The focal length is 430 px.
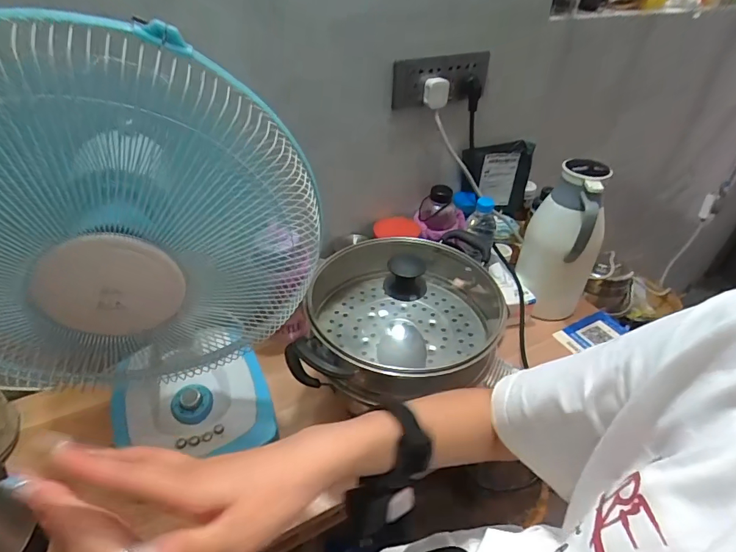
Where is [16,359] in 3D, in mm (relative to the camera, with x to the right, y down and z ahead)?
(-402, 95, 493)

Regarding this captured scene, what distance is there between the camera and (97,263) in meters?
0.375

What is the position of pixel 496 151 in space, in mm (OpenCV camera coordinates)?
(258, -251, 867)

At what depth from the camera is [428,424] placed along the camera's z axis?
362mm

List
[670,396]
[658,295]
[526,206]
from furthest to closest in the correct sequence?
[658,295]
[526,206]
[670,396]

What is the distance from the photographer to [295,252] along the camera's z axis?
53.9 cm

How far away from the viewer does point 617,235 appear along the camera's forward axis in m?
1.577

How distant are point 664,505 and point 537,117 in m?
0.890

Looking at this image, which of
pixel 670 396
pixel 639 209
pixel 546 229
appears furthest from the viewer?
pixel 639 209

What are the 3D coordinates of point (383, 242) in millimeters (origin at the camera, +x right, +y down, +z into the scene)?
(25, -53, 689)

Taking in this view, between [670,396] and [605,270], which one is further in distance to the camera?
[605,270]

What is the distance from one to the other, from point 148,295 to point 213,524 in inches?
9.71

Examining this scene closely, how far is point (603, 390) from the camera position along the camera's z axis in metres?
0.285

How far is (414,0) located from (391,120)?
18.0cm

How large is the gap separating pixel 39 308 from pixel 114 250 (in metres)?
0.097

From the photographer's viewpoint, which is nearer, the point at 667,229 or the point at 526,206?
the point at 526,206

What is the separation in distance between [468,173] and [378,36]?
34.8 centimetres

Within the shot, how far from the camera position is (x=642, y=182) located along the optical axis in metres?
1.492

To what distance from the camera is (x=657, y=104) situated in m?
1.194

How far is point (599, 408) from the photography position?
285 mm

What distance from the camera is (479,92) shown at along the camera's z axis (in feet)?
2.518

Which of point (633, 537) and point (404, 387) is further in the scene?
point (404, 387)

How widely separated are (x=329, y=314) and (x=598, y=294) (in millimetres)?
747
